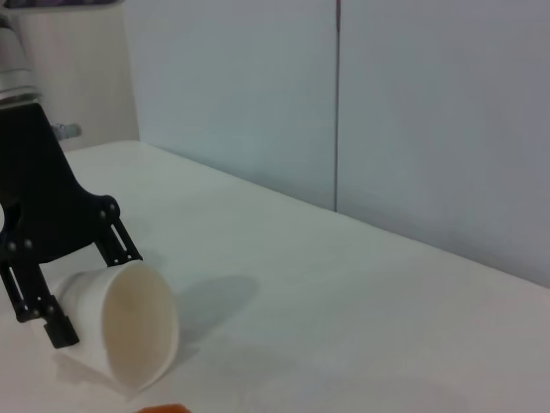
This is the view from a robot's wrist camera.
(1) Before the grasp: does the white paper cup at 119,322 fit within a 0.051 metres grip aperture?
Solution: no
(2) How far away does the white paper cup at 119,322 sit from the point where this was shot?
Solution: 37.4 centimetres
